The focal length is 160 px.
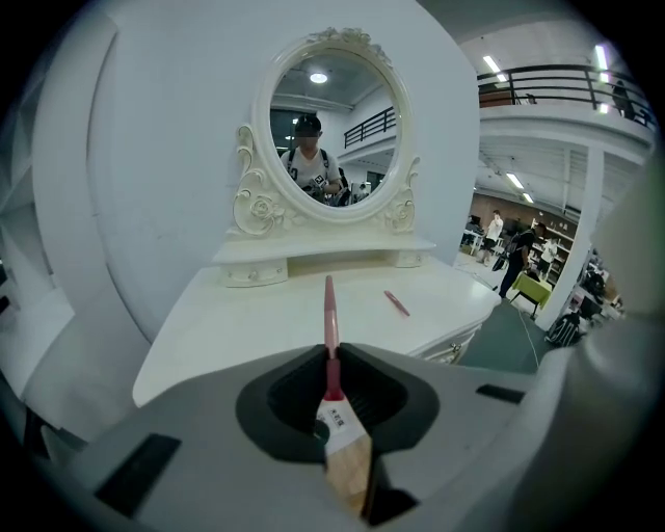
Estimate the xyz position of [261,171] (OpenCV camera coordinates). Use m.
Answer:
(-0.187, -0.260, 0.369)

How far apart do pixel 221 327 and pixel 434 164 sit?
92.5 centimetres

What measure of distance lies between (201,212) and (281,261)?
30.3cm

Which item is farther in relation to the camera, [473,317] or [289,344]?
[473,317]

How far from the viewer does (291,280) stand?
437 mm

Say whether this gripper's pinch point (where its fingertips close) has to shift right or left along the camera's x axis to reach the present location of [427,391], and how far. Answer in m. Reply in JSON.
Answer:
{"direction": "right", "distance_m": 0.029}

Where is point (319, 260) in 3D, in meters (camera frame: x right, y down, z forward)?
(-0.037, -0.024, 0.540)

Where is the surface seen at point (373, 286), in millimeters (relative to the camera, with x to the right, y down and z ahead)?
(122, 54, 432)

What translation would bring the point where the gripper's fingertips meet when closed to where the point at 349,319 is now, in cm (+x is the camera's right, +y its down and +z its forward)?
(3.2, 5.5, 20.3)

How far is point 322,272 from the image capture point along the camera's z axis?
486 mm

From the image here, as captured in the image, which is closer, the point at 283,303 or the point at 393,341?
the point at 393,341

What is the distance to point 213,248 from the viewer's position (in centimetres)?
43.6

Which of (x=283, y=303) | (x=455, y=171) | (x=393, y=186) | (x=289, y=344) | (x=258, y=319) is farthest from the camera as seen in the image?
(x=455, y=171)

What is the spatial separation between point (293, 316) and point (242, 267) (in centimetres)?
17.3

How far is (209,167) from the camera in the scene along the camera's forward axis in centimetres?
33.4

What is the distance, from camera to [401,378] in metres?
0.06

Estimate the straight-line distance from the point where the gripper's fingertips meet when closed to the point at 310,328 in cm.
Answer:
19.3

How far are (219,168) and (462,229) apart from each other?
49.56 inches

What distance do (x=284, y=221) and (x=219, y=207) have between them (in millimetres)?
200

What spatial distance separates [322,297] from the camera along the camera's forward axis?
375mm

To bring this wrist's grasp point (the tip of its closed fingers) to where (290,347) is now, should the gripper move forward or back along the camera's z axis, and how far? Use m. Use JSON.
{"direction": "forward", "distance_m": 0.134}

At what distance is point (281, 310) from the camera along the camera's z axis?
326 millimetres

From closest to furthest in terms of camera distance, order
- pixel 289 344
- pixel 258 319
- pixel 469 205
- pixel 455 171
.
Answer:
pixel 289 344 < pixel 258 319 < pixel 455 171 < pixel 469 205

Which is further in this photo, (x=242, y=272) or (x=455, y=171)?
(x=455, y=171)

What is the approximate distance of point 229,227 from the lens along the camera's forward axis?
414 millimetres

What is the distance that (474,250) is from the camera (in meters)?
4.05

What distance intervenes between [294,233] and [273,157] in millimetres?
230
